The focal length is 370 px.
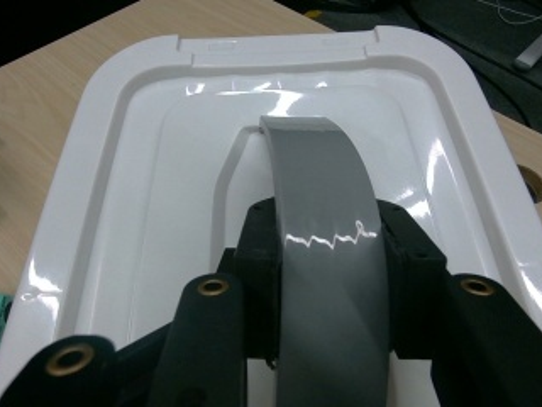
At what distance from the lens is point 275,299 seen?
77mm

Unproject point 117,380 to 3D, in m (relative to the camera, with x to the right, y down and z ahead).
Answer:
(-0.025, 0.030, 0.063)

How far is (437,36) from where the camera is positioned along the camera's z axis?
1558 millimetres

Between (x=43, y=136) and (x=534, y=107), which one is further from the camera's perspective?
(x=534, y=107)

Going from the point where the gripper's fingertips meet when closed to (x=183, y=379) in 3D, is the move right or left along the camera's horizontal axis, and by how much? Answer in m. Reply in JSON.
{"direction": "left", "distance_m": 0.027}

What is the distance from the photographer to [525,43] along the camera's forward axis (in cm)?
153.9

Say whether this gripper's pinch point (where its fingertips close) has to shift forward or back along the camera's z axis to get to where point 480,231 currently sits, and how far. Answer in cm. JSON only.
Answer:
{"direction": "forward", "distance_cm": 5.2}

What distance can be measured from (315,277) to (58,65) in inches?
19.69

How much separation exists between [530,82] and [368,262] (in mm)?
1739

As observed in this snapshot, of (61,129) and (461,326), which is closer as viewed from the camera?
(461,326)

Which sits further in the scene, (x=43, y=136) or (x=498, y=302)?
(x=43, y=136)

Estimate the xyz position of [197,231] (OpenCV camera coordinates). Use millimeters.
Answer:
(-35, 13, 179)

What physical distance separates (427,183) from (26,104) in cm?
43.9

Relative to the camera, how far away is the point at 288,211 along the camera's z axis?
85 mm

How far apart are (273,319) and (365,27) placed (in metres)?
1.762

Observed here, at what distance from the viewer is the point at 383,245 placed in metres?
0.081

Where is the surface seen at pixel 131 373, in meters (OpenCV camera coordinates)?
(-0.024, 0.029, 0.065)

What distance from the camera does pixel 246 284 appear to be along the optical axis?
77 millimetres

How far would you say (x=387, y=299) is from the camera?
78mm

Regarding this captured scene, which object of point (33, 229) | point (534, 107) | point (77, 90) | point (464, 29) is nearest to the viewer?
point (33, 229)

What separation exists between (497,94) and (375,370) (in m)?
1.611

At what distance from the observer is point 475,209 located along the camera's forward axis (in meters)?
0.170

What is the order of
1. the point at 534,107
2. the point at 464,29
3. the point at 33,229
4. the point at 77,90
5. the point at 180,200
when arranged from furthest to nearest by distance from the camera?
1. the point at 464,29
2. the point at 534,107
3. the point at 77,90
4. the point at 33,229
5. the point at 180,200

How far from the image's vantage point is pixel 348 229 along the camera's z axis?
83 millimetres

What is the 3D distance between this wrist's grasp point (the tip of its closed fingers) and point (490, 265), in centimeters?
9.4

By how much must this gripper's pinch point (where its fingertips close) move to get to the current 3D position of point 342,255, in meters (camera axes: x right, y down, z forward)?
(0.000, 0.005, -0.032)
